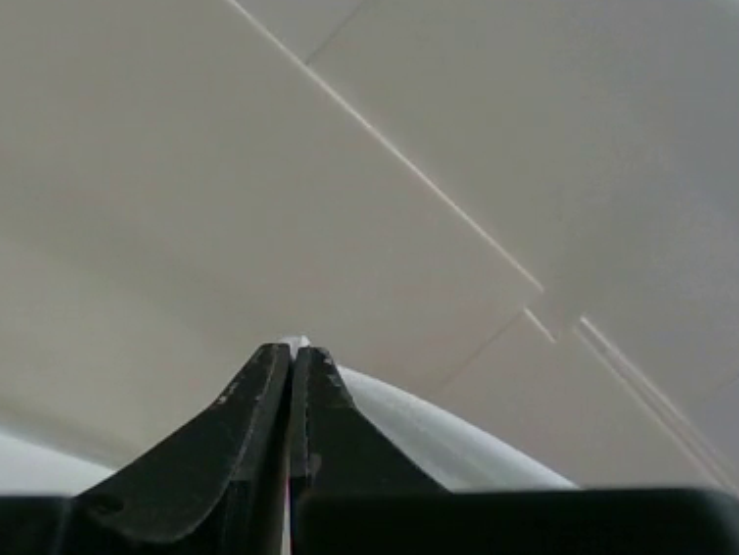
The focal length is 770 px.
The distance from the camera to point (445, 79) comes out to 32.7 inches.
Taking point (159, 252) as the reference, point (620, 312) is farther away by 13.6 inches.
A straight line from point (620, 312) to point (445, 79) would be 20.6 inches long.
Point (471, 273) appears at a camera distance of 40.6 inches.
By my estimate, point (573, 116) is 36.3 inches from the camera.
The distance between the lens and point (151, 59) is 27.3 inches.
From the lens, point (95, 132) is about 28.1 inches away.
